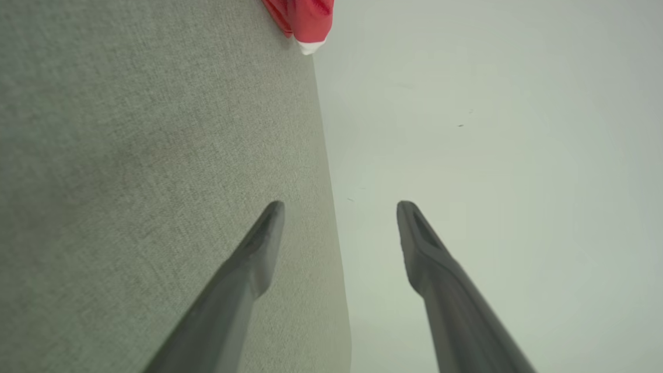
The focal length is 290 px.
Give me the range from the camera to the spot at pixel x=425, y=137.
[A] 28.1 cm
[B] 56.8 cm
B
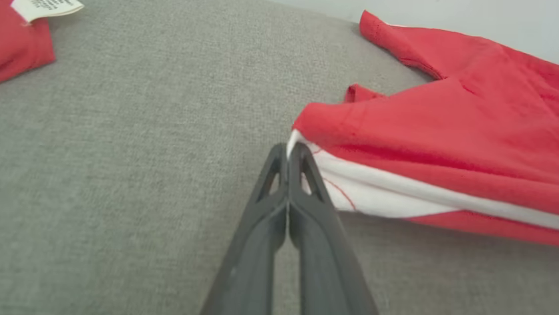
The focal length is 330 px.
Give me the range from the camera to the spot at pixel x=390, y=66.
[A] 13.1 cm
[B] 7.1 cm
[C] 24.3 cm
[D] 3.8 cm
C
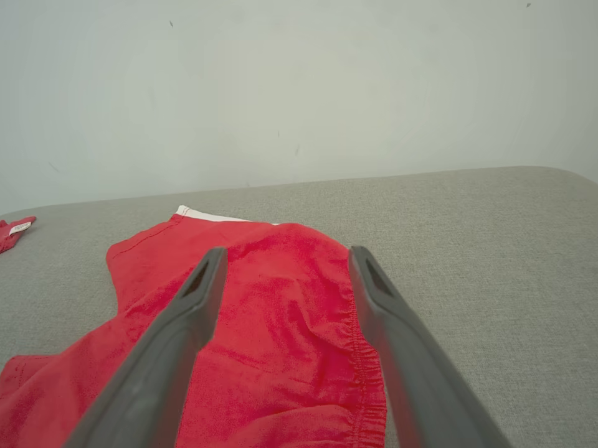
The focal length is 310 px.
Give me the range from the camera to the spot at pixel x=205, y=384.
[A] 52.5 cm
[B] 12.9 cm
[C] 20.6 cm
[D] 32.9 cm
C
